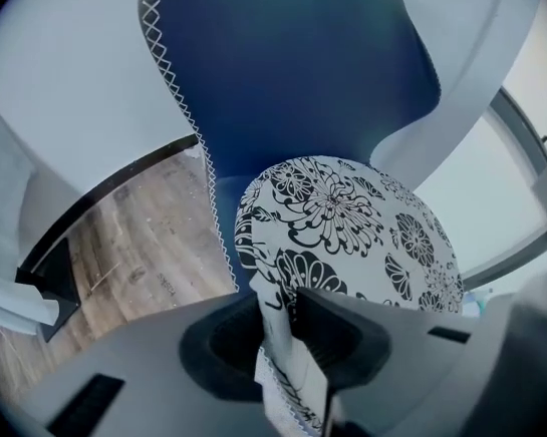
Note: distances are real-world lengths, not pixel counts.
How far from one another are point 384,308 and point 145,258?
3.178ft

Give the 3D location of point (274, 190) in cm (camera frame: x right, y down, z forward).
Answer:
(0.1, -3.1, 16.7)

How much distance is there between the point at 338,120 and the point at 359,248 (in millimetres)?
194

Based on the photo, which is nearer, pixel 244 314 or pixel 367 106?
pixel 244 314

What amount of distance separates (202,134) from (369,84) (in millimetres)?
251

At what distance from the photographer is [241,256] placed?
11.0cm

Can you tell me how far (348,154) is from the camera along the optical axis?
10.55 inches

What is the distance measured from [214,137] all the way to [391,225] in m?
0.271

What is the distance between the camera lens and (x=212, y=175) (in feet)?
0.702

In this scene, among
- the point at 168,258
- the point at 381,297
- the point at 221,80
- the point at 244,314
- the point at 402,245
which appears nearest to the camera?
the point at 244,314

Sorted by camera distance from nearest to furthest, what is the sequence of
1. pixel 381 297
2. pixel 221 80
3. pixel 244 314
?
1. pixel 244 314
2. pixel 221 80
3. pixel 381 297

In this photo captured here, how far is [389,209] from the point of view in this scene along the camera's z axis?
20.7 cm

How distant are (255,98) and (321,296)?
0.642ft

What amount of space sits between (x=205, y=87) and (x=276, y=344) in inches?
8.88

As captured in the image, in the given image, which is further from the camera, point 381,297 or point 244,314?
point 381,297

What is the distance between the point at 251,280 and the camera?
0.323ft

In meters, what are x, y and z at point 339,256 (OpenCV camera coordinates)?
(0.068, 0.040, 0.147)

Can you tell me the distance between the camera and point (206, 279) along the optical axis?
2.098 ft

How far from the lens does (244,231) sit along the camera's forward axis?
12.4 centimetres

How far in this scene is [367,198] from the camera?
21.0 centimetres

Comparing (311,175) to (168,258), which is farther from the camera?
(168,258)

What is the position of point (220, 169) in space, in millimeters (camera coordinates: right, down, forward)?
(-77, -70, 207)

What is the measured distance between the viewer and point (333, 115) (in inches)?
7.51
